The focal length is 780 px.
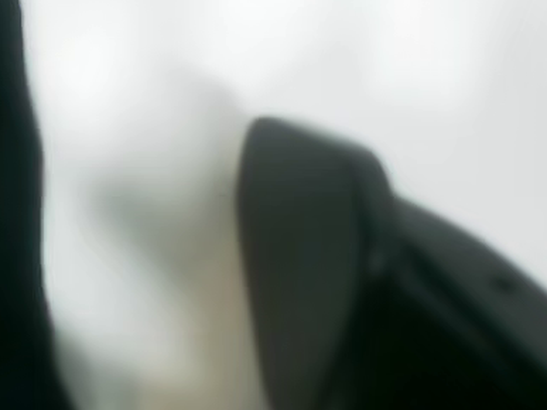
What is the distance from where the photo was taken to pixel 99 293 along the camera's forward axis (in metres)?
0.14

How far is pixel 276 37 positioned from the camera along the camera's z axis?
0.456 feet

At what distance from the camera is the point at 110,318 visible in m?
0.14

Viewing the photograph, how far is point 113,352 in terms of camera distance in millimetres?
135

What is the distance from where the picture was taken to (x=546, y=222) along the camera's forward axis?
143 millimetres

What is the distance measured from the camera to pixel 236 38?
138mm

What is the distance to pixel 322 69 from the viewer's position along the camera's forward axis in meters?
0.14
